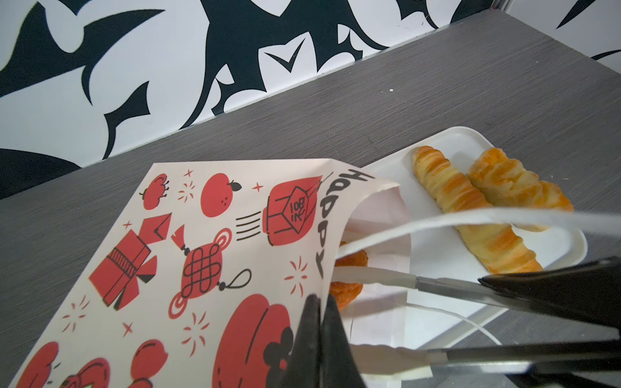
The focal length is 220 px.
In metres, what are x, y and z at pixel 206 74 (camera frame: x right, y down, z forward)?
(-0.204, -0.190, 0.397)

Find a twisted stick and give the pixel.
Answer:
(471,215)

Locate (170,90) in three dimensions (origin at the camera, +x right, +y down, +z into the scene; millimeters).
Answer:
(-265, -159, 389)

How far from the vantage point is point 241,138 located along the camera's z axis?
39.7 centimetres

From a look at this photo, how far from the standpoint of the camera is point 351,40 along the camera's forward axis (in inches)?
18.70

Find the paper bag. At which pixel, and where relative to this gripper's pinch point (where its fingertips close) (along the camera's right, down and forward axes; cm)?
(201,251), offset (-9.6, 0.1, 8.5)

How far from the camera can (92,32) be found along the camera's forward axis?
297mm

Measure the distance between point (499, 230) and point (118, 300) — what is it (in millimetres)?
394

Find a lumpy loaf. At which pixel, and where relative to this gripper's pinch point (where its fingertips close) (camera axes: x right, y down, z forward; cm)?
(514, 181), offset (25.1, -5.5, 18.2)

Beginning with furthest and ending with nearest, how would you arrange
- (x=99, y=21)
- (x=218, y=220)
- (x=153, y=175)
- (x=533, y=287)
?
1. (x=99, y=21)
2. (x=153, y=175)
3. (x=218, y=220)
4. (x=533, y=287)

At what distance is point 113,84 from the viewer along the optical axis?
34.7 cm

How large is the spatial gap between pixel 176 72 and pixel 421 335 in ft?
1.678

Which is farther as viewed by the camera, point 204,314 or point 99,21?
point 99,21

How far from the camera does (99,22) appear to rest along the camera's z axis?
29.4 cm

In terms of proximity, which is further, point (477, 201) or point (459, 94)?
point (459, 94)

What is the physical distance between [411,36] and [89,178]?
2.382 feet

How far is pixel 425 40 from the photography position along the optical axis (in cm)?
50.4

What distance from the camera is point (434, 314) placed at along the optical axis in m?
0.249

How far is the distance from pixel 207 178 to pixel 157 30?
27.1cm

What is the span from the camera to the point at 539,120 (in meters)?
0.372
